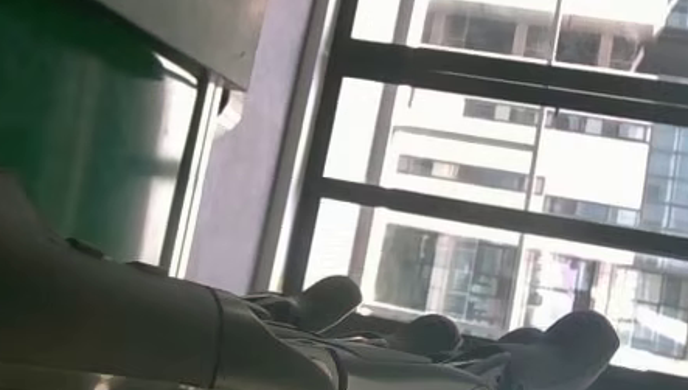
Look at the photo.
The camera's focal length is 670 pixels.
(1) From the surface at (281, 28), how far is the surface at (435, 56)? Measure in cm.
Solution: 66 cm.
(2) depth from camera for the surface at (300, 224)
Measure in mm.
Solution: 2800 mm.
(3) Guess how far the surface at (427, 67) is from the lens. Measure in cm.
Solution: 273 cm.
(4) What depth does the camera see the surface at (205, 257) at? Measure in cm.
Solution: 222 cm.
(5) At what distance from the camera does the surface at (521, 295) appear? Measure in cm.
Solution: 251 cm.
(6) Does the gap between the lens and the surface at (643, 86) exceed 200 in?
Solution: No.
